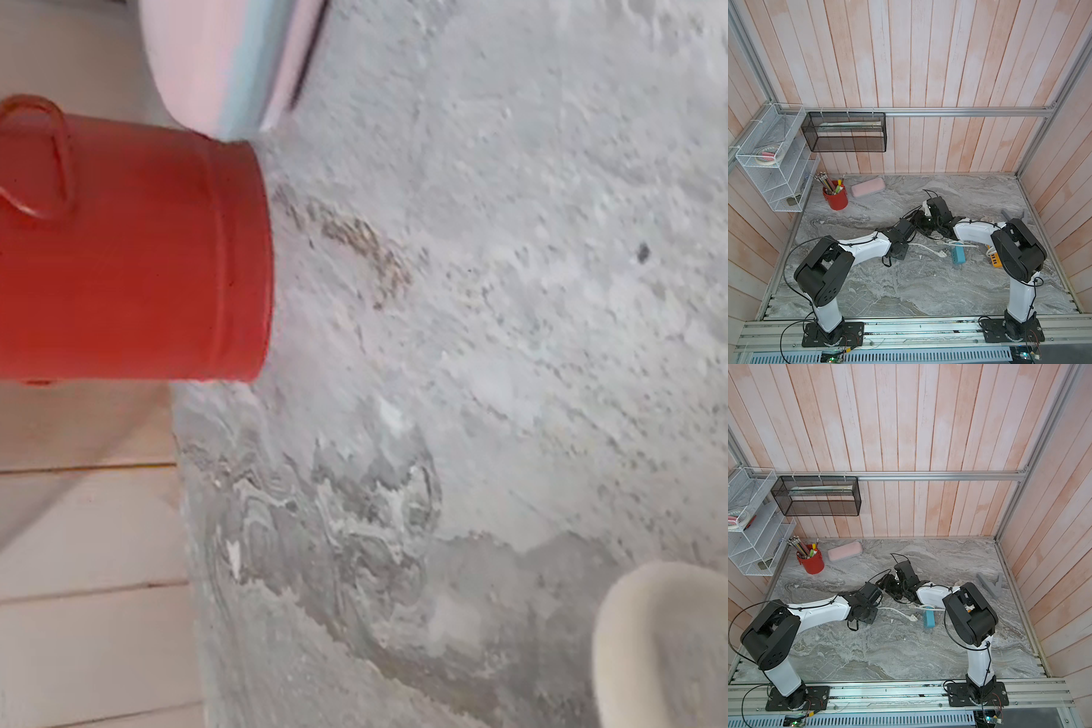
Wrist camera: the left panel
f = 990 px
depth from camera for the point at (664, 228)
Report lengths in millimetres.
Roughly 184 millimetres
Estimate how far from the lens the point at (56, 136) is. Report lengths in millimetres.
Roughly 398 millimetres
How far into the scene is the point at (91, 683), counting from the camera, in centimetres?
Roughly 61.8 centimetres
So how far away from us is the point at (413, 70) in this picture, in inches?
Roughly 11.3 inches
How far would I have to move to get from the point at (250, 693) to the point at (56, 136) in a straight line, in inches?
Roughly 9.0 inches
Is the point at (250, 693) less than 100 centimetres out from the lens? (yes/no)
Yes
